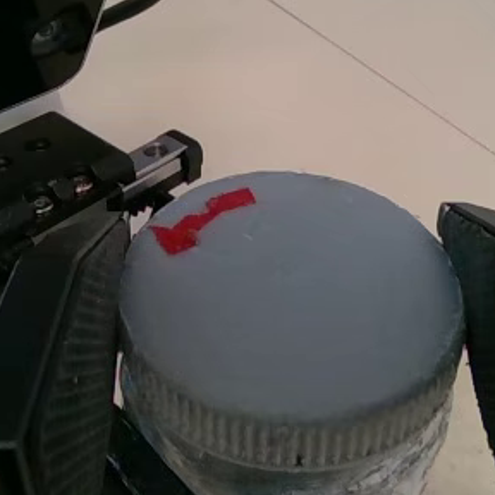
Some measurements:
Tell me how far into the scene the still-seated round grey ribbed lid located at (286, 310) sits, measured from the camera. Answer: Approx. 8.9 cm
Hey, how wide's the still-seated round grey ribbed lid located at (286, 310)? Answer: Approx. 4.5 cm
